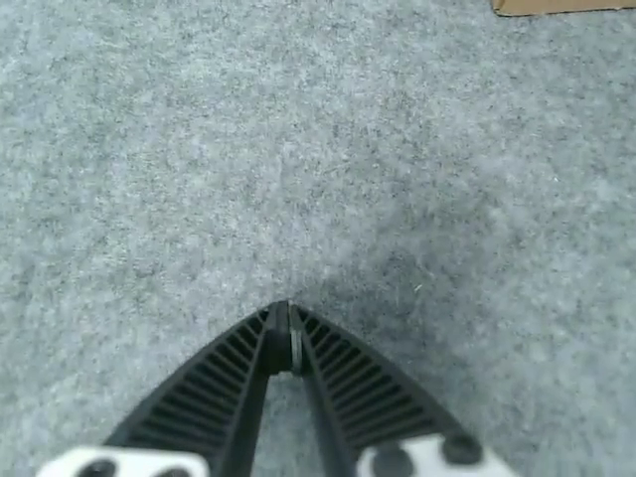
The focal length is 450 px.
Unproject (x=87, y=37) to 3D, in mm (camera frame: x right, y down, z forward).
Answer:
(-107, -94, 210)

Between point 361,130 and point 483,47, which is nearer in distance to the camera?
point 361,130

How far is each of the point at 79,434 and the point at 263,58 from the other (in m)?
0.17

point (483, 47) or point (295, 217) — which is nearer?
point (295, 217)

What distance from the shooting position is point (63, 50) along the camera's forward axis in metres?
0.21

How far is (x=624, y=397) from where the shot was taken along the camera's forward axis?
163 millimetres

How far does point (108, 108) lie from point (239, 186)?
69 millimetres

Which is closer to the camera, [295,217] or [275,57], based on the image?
[295,217]

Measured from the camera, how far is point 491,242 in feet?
0.60

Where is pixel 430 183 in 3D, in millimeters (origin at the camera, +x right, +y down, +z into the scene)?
(49, -23, 191)

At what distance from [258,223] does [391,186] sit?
58mm

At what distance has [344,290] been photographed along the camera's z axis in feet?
0.56

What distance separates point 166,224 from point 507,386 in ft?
0.47

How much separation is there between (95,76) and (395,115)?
0.14 m

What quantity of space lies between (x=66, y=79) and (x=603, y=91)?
0.819 feet

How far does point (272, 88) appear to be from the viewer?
0.20 metres

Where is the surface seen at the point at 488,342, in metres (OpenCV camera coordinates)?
(0.064, 0.039, 0.168)

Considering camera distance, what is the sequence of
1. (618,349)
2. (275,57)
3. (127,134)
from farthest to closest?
1. (275,57)
2. (127,134)
3. (618,349)

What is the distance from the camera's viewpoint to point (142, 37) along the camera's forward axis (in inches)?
8.32

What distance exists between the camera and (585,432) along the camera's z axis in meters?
0.16

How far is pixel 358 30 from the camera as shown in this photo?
22.1cm

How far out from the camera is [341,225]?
18.2 cm

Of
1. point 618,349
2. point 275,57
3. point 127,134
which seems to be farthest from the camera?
point 275,57
